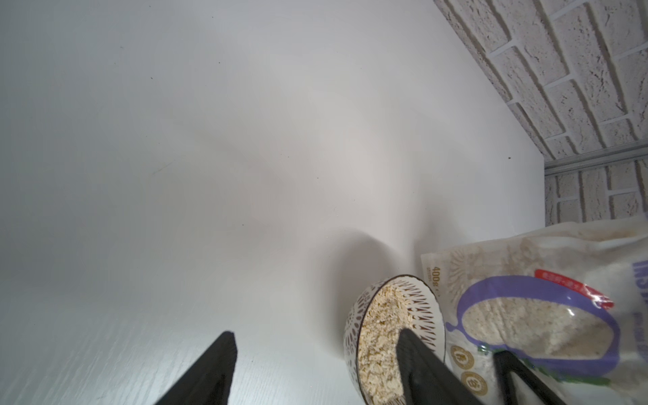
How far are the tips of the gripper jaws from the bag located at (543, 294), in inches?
8.8 in.
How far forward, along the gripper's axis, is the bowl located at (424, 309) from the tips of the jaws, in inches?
3.8 in.
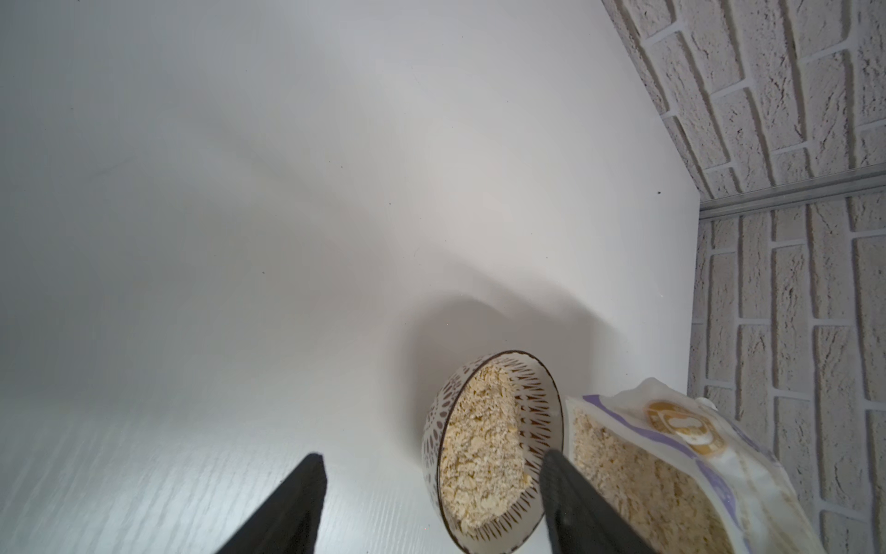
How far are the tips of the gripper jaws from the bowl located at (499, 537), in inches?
5.5 in.
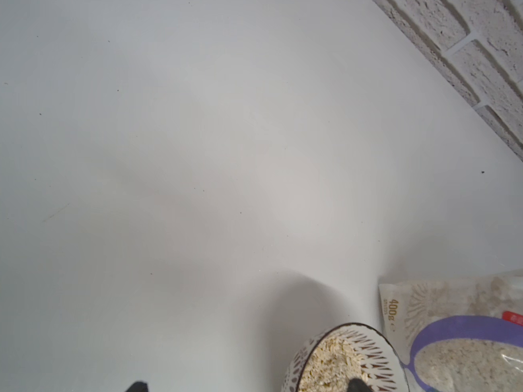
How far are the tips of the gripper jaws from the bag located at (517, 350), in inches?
9.2 in.
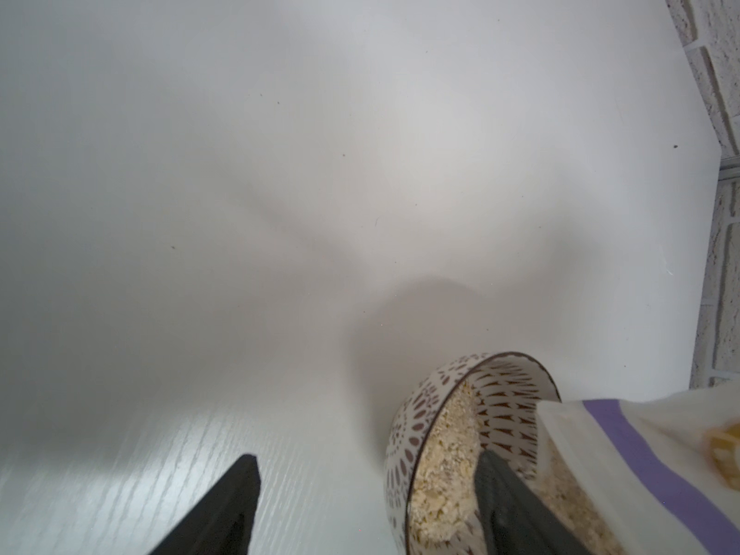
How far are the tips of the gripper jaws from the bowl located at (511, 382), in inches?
4.1 in.
